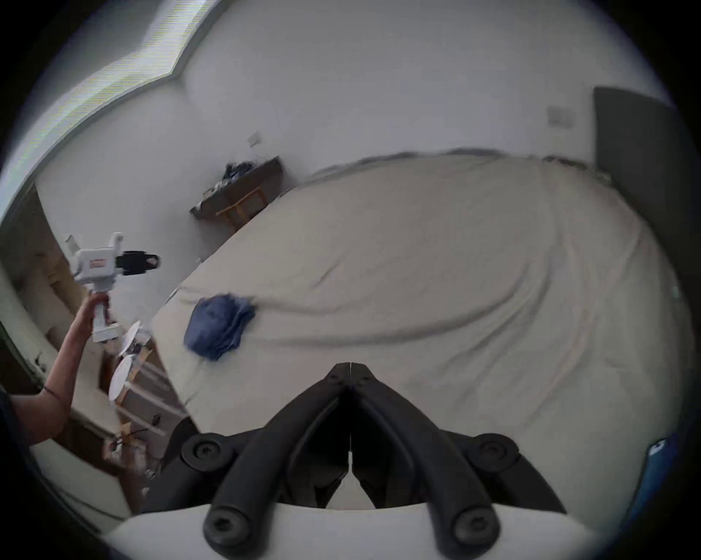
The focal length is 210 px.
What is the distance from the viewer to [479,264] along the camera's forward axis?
366 mm

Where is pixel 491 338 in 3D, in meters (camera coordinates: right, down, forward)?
(0.213, 0.087, 0.259)

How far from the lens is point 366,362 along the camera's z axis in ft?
1.005

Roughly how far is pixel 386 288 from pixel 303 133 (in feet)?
4.764

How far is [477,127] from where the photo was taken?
776 millimetres

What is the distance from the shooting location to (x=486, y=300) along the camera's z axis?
12.04 inches

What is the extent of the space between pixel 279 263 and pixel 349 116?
1097mm

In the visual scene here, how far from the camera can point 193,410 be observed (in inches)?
12.06

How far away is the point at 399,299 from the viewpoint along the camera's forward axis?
375mm

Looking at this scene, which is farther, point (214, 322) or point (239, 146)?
point (239, 146)

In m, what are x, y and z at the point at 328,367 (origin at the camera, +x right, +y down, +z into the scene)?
(-0.035, 0.142, 0.317)

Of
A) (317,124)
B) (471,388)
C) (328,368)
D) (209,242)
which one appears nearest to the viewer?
(471,388)

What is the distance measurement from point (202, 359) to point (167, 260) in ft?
6.383

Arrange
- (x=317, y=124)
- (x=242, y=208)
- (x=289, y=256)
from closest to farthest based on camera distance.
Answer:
(x=289, y=256) → (x=317, y=124) → (x=242, y=208)

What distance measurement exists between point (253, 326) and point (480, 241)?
557mm

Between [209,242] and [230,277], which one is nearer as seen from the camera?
[230,277]

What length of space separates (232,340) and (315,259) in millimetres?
302

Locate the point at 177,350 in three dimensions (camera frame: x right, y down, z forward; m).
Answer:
(-0.535, 0.217, 0.472)

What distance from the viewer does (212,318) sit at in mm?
424

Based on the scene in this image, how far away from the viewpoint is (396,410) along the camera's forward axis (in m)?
0.066

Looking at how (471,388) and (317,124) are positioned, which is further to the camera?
(317,124)

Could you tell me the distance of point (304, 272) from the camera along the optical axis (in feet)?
1.737

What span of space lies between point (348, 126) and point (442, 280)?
1.255 metres
